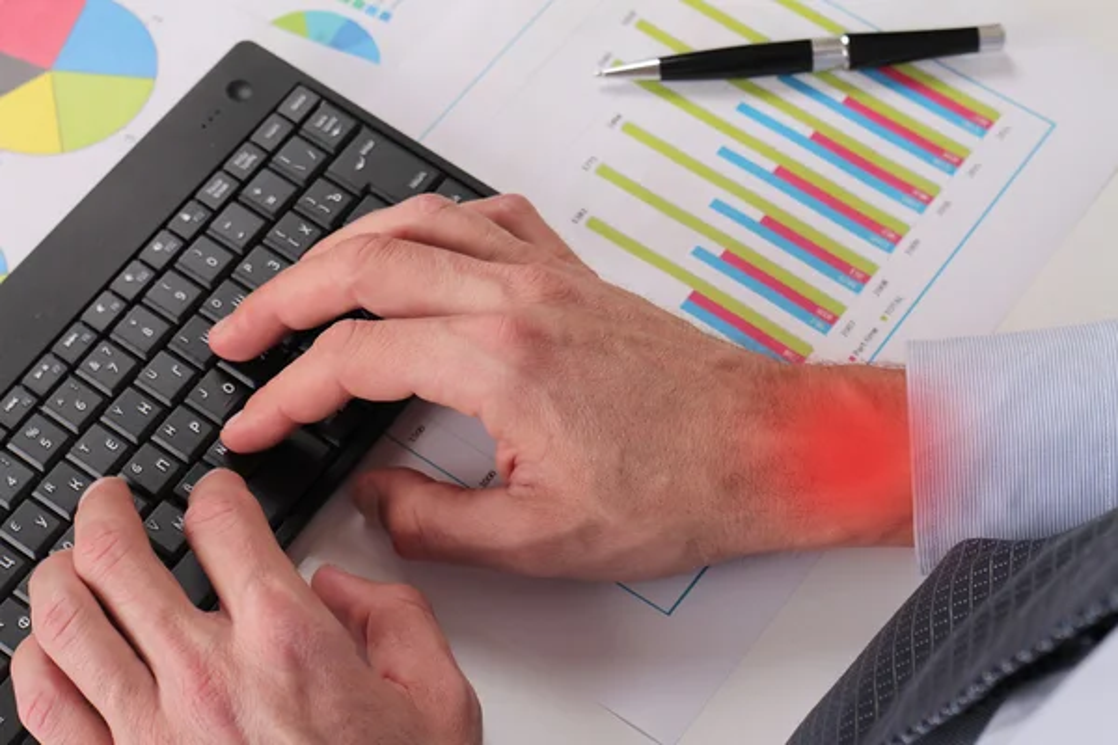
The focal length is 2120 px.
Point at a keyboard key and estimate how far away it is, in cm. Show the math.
Position in the image: (382, 168)
Edges: (334, 161), (440, 177)
Apparent size = √((440 - 334)² + (177 - 161)²) = 107 px
True size ≈ 3.4 cm
Depth = focal length × true size / apparent size = 2120 × 3.4 / 107 = 67.4 cm
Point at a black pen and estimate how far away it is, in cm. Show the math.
Position in the image: (817, 54)
Edges: (597, 73), (1003, 36)
Apparent size = √((1003 - 597)² + (73 - 36)²) = 408 px
True size ≈ 14.1 cm
Depth = focal length × true size / apparent size = 2120 × 14.1 / 408 = 73.3 cm
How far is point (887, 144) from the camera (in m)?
0.725
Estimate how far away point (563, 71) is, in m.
0.738
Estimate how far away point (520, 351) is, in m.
0.635
